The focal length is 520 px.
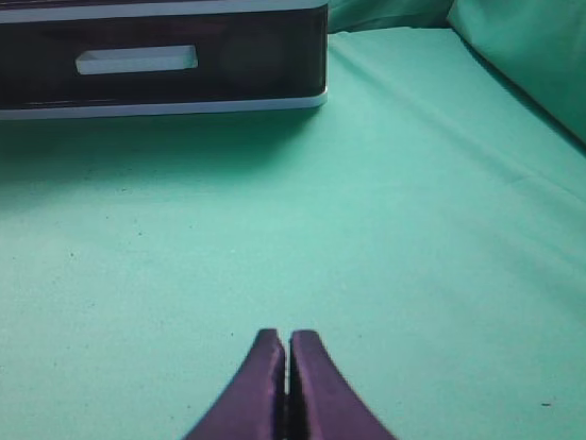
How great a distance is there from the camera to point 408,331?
278 millimetres

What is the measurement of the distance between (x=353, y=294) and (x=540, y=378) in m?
0.101

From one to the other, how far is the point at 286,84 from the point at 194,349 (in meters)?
0.282

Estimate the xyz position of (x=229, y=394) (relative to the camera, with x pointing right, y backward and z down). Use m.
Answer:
(-0.010, -0.086, 0.029)

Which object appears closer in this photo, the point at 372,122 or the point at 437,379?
the point at 437,379

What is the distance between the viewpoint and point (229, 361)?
0.269 m

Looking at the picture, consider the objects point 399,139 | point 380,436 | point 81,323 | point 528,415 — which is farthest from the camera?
point 399,139

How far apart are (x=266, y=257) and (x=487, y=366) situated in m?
0.139

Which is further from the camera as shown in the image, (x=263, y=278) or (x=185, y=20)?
(x=185, y=20)

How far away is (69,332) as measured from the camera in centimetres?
29.1

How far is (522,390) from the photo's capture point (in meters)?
0.248

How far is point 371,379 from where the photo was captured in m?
0.256

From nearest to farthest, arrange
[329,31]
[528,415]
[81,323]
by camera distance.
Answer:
[528,415], [81,323], [329,31]

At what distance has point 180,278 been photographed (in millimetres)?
318

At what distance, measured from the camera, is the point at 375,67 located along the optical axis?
1.782ft

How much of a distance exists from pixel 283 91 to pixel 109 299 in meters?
0.260

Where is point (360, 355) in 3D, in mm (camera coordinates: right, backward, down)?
(34, -268, 69)

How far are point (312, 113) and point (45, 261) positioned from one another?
25.7 cm

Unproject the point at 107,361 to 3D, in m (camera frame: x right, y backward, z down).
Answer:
(-0.096, -0.274, 0.074)

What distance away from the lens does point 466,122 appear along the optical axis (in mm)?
444

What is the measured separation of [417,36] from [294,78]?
0.210 metres

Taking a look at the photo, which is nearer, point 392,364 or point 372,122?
point 392,364

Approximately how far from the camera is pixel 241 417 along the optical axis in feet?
0.261
